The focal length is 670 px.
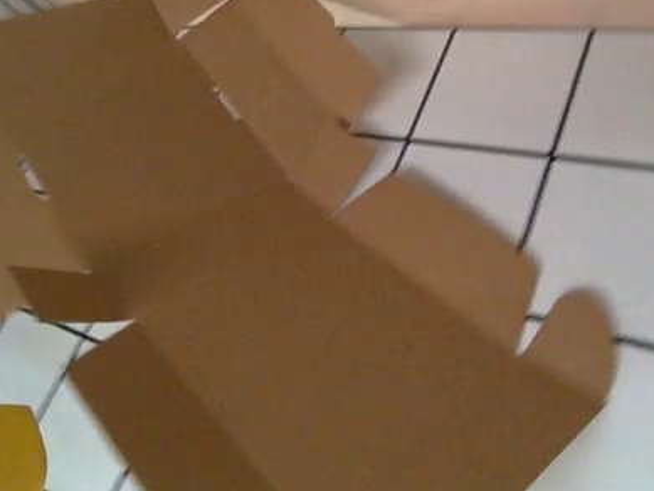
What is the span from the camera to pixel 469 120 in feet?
1.420

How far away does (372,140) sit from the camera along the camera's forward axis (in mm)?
461

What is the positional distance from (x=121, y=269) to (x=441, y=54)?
0.265m

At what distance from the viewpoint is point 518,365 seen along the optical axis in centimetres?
34.3

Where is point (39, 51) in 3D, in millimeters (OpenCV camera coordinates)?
(-200, -135, 455)

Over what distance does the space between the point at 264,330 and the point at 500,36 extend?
0.262 meters

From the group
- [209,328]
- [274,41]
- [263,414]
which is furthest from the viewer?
[274,41]

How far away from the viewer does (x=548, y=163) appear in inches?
15.45

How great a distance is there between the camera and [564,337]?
34.4 cm

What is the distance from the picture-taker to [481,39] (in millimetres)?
457

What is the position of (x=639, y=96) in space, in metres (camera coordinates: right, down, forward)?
(0.186, -0.088, 0.382)

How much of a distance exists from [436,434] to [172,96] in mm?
299

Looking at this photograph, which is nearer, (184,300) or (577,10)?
(184,300)

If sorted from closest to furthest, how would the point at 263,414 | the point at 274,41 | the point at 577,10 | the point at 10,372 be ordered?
the point at 263,414 → the point at 577,10 → the point at 274,41 → the point at 10,372

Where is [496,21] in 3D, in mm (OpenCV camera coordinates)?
(119, -157, 449)

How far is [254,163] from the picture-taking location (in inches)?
18.31

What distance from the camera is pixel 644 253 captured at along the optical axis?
0.343m

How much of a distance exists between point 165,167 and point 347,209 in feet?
0.406

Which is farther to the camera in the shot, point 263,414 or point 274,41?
point 274,41

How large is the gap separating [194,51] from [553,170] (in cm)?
28.1

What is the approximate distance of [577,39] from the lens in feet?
1.377

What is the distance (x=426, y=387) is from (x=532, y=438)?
55 millimetres

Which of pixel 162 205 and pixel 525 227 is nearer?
pixel 525 227
